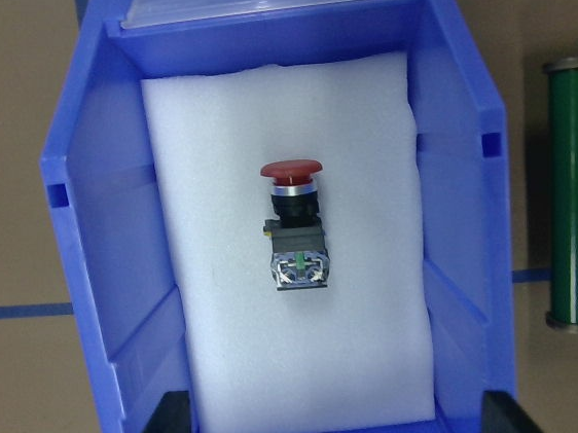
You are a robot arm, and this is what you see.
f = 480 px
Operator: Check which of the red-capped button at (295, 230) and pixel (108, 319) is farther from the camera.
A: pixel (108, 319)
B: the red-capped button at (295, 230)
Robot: B
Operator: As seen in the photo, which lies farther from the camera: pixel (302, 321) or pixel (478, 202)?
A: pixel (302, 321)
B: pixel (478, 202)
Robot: A
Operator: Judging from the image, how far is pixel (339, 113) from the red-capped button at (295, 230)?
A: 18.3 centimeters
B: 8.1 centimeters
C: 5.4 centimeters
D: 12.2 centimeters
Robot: B
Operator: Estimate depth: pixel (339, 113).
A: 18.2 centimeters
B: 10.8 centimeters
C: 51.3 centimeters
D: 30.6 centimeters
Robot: D
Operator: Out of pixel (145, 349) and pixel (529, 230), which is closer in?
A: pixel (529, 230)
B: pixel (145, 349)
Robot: B
